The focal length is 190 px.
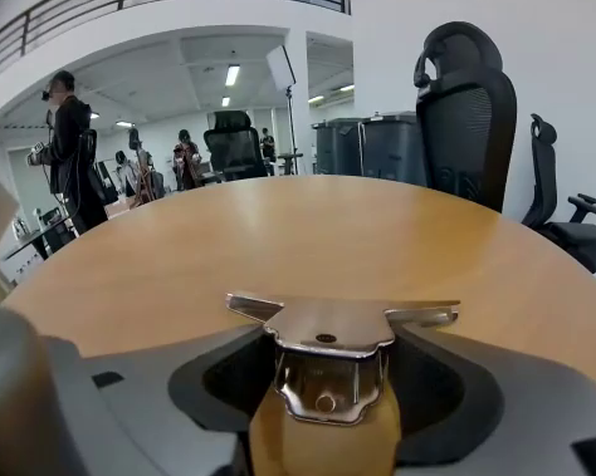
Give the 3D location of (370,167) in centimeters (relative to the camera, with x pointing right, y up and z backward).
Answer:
(68.7, 68.8, -167.7)

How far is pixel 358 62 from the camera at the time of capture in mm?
2184

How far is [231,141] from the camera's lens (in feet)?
5.134

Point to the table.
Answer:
(312,230)

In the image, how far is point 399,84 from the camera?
175.8 cm

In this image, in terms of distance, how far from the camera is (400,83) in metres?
1.735

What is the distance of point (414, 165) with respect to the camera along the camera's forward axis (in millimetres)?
1334

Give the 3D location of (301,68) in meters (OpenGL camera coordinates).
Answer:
(-0.055, 2.327, -2.091)

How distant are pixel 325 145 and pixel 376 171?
0.885m

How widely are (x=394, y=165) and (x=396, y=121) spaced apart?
0.370 m

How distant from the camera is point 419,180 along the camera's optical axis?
138.2cm

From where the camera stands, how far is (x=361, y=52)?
2047 millimetres

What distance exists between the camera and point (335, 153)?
208.5 cm

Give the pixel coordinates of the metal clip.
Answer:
[326,358]
